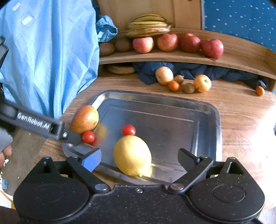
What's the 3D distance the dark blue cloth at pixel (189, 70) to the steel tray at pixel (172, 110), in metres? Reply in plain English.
Measured point to point, the dark blue cloth at pixel (189, 70) and the steel tray at pixel (172, 110) are 0.163 metres apart.
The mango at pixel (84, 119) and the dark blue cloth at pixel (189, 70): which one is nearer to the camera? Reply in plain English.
Of the two, the mango at pixel (84, 119) and the dark blue cloth at pixel (189, 70), the one nearest the camera is the mango.
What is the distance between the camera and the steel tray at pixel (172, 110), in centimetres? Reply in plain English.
Seen from the camera, the steel tray at pixel (172, 110) lies at a depth of 28.0 centimetres.
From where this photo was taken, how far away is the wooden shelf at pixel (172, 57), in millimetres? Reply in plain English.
Relative to the camera, the wooden shelf at pixel (172, 57) sits at a depth of 328 millimetres.
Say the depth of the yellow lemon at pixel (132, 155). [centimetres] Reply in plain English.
From the lens, the yellow lemon at pixel (132, 155) is about 16.6 centimetres away.
